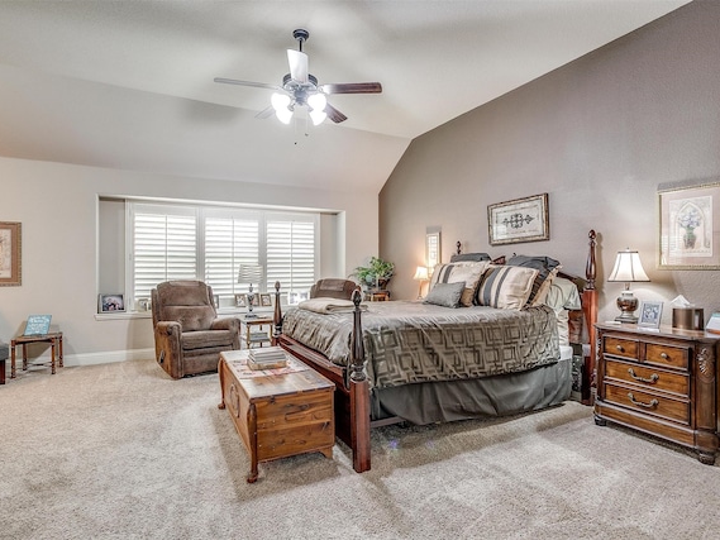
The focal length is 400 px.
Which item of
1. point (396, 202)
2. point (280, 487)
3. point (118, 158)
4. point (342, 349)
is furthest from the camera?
point (396, 202)

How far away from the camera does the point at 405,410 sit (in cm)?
281

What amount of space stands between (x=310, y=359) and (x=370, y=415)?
76cm

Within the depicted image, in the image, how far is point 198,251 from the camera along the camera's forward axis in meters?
6.00

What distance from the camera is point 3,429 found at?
3062 mm

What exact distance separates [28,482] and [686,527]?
11.4ft

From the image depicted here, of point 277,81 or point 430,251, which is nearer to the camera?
point 277,81

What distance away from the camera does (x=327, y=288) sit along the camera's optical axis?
589 cm

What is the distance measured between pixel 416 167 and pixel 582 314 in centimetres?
338

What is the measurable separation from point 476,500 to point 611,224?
2.77m

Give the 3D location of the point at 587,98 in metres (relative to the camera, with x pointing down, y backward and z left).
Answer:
(-1.63, -3.80, -2.15)

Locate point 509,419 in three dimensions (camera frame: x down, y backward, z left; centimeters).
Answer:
(122, -328, -122)

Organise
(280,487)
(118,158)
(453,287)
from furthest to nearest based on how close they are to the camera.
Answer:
(118,158) > (453,287) > (280,487)

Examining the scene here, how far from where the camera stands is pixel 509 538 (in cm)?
181

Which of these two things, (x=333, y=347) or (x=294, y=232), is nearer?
(x=333, y=347)

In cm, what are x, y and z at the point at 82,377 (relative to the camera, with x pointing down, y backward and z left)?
(124, -455, 319)

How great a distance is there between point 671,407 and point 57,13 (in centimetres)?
522

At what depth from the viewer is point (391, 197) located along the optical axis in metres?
6.84

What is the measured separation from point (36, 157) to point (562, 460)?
632 cm

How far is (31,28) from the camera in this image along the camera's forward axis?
3152 millimetres

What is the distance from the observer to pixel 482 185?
4987mm

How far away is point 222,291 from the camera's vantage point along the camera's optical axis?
243 inches

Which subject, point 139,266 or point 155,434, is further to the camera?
point 139,266
